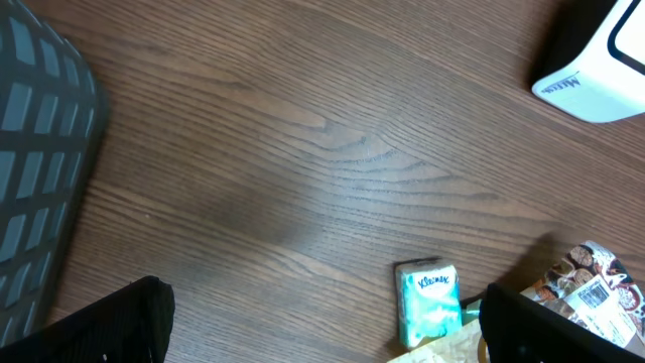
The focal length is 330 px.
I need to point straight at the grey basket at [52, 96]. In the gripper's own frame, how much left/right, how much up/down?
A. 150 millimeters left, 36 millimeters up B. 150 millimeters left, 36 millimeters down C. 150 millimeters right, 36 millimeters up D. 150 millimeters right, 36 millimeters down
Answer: A
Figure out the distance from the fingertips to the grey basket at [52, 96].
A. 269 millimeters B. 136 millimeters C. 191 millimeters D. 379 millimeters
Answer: C
